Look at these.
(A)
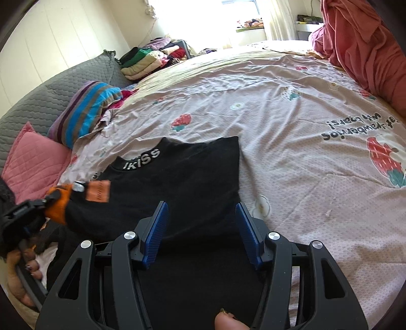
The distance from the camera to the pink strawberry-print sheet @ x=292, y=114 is 26 cm.
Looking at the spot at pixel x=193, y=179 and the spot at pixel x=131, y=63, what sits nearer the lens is the spot at pixel x=193, y=179.
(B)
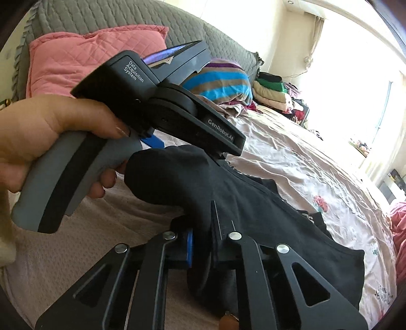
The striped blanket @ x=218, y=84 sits 69 cm from the camera.
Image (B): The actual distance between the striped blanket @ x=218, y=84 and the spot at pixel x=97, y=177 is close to 74 cm.
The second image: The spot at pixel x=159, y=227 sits 16 cm from the camera.
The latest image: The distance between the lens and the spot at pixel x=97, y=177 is 9 cm.
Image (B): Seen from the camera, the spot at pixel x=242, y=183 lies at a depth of 25 cm.
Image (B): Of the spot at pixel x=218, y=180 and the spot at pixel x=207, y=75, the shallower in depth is the spot at pixel x=218, y=180.
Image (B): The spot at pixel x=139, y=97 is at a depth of 8 cm.
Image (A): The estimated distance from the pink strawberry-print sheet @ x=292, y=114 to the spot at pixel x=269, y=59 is 43 cm.
